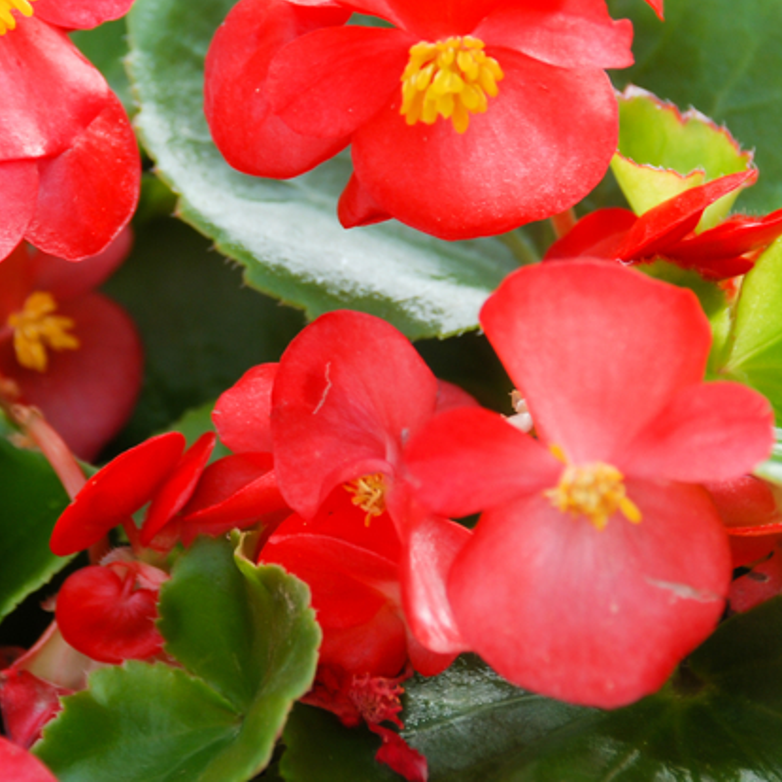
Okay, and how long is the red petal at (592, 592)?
Approximately 23 mm

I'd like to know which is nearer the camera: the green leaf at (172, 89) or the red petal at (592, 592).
The red petal

